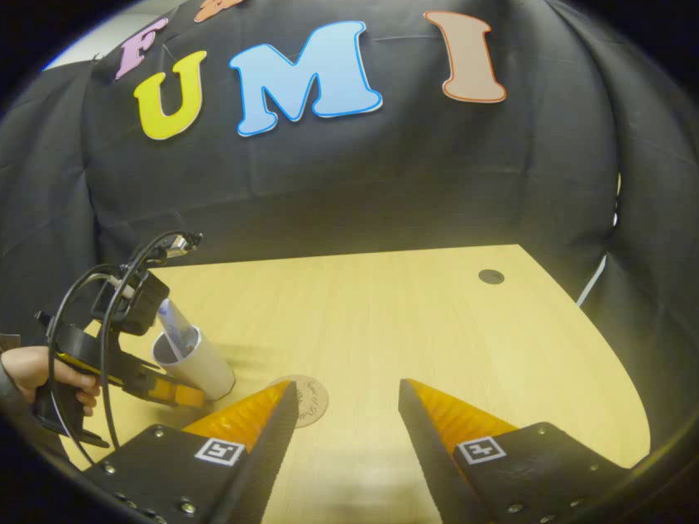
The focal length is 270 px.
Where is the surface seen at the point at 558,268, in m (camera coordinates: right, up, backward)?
(0.533, -0.012, -0.527)

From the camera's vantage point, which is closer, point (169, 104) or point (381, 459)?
point (381, 459)

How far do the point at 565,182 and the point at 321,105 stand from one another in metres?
0.57

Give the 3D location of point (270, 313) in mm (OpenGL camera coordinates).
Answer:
(-143, -106, -461)

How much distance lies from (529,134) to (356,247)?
0.51 m

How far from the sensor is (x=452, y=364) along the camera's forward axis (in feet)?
1.02

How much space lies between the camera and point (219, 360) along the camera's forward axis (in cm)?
28.7

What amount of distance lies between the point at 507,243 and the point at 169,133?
3.196ft

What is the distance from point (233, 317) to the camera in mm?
453

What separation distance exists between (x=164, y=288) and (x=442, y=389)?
1.084 feet

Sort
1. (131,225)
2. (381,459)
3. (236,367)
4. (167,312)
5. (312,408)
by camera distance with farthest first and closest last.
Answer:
1. (131,225)
2. (236,367)
3. (312,408)
4. (167,312)
5. (381,459)

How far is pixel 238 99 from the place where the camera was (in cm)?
49.2

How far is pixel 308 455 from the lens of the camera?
0.673 ft

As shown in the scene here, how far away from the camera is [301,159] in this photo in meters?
0.55

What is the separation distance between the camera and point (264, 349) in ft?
1.22

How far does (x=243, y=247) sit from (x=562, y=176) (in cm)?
82.7

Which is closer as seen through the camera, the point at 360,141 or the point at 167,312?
the point at 167,312

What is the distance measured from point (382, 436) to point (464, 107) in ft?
2.06

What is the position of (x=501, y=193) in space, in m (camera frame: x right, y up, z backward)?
(0.337, 0.175, -0.506)

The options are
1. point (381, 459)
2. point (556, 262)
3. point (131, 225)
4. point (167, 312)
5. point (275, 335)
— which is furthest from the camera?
point (131, 225)

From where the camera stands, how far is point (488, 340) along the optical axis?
0.34 meters

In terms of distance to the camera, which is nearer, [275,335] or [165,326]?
[165,326]

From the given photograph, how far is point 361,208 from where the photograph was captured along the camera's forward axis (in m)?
0.59
